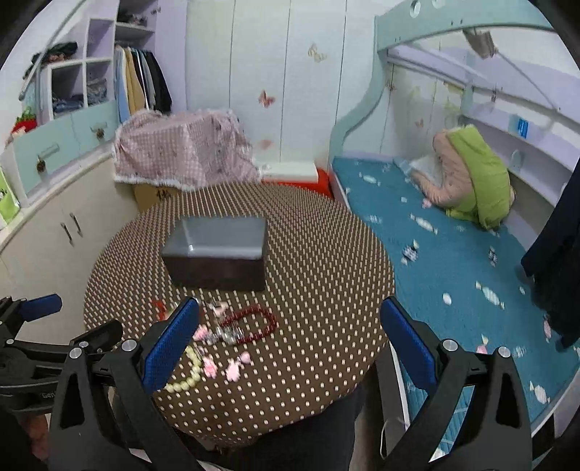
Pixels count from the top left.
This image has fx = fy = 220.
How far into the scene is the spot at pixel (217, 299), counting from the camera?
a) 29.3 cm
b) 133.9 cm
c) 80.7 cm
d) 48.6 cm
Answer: a
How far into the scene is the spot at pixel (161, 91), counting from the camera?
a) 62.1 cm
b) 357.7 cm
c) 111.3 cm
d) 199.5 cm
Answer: c
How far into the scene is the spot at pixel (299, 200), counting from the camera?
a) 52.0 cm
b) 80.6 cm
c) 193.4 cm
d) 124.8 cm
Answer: a
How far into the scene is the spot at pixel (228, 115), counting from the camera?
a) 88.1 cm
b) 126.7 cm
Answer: b
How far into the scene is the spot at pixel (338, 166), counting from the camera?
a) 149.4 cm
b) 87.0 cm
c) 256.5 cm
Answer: a
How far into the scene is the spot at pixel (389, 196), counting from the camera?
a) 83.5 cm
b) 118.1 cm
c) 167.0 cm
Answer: b
